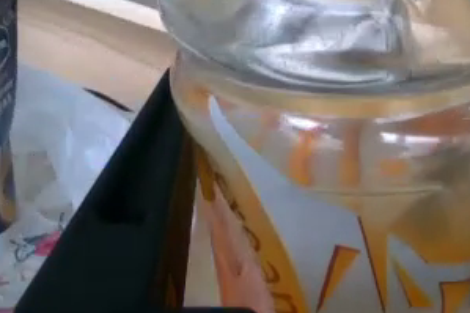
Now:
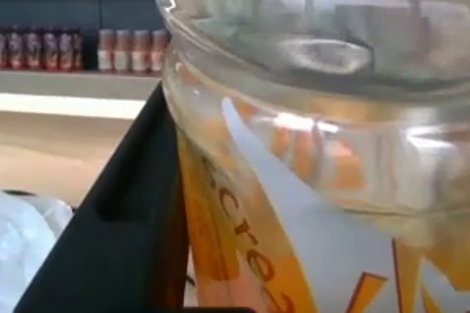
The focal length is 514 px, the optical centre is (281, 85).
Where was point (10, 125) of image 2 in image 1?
[89, 16]
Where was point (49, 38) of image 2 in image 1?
out of view
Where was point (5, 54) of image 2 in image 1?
out of view
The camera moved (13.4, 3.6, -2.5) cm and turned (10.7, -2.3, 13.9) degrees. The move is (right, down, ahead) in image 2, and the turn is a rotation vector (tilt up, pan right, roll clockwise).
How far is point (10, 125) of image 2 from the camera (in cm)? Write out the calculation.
In image 1: (89, 16)
Lens distortion: small
With the camera's turn undone = (89, 16) rotated by (-10.7, 2.3, -13.9) degrees = (113, 157)
Disparity in x = 113 - 10 = 103 px
Pixels from centre = 113 - 281 = -168 px
Depth = (focal length × move right - pixels from centre × move ahead) / disparity = (514 × 13.4 - (-168) × (-2.5)) / 103 = (6887.6 - 420) / 103 = 6467.6 / 103 = 62.8 cm
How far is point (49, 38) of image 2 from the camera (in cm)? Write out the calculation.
In image 1: out of view, so can't triangulate
Estimated depth ≈ 190.6 cm
